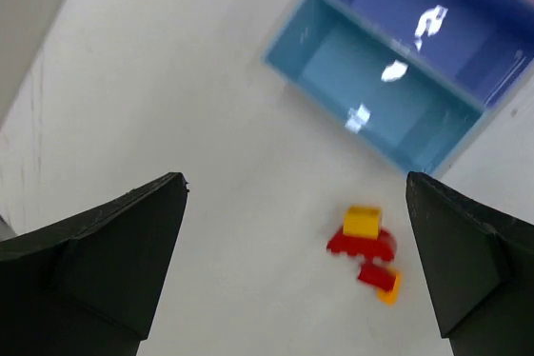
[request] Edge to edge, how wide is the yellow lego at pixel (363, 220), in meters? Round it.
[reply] 0.03
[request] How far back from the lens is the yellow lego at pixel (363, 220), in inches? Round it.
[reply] 13
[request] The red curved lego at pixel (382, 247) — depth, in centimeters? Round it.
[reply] 34
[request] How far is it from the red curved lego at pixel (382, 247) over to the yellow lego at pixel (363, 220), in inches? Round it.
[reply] 1
